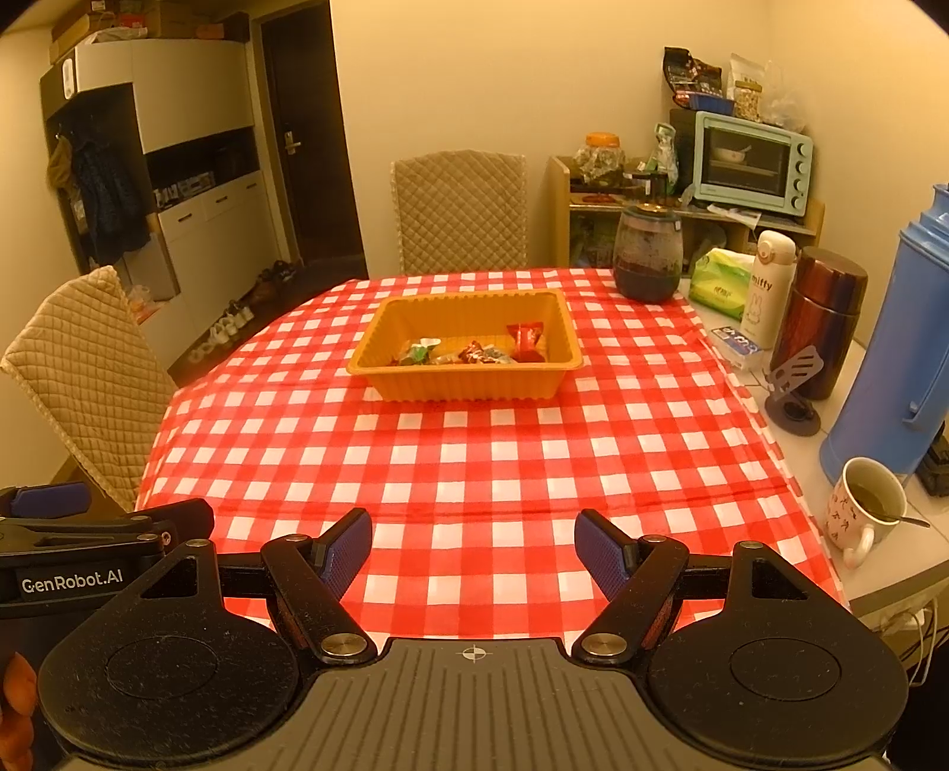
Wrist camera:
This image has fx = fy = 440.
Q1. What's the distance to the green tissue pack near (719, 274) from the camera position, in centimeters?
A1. Around 68.8 cm.

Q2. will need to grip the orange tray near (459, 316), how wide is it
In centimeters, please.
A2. Around 27.3 cm.

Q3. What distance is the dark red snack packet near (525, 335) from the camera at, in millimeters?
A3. Around 595 mm.

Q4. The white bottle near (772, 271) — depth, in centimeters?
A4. Around 52.7 cm.

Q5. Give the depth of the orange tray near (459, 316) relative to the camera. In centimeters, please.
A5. Around 65.8 cm.

